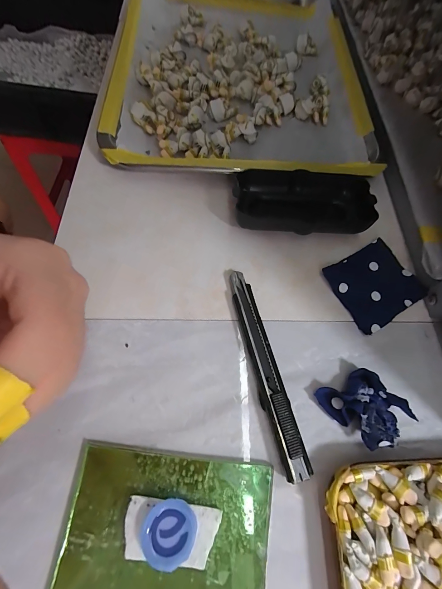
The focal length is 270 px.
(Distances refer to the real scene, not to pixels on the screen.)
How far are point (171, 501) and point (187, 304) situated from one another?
115 mm

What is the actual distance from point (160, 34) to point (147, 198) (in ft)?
0.821

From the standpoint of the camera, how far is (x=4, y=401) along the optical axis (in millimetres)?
80

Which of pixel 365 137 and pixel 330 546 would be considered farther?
pixel 365 137

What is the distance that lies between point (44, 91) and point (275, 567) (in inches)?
29.64

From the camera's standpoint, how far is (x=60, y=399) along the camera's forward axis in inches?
6.48

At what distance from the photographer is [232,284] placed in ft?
0.659

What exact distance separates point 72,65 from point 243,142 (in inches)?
29.30

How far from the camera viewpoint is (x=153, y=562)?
0.131 meters

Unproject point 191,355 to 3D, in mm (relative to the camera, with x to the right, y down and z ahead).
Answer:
(-19, 40, 179)

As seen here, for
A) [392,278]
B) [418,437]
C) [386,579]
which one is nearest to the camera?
[386,579]

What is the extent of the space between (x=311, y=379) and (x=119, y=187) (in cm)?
22.2

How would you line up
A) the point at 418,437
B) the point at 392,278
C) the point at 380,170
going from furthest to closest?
the point at 380,170, the point at 392,278, the point at 418,437

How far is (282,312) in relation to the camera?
0.646 feet

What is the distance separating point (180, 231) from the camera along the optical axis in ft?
0.723

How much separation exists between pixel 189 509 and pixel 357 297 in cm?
17.5

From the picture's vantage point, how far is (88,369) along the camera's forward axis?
17.3 centimetres

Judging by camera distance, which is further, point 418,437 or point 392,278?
point 392,278

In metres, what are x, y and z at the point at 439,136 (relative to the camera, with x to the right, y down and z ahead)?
(0.221, -0.160, 0.261)

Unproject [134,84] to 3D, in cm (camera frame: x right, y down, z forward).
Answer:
(-9.0, -21.9, 28.1)

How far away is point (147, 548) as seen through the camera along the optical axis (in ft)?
0.439

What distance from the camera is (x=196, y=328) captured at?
188 mm

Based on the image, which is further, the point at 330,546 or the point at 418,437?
the point at 418,437
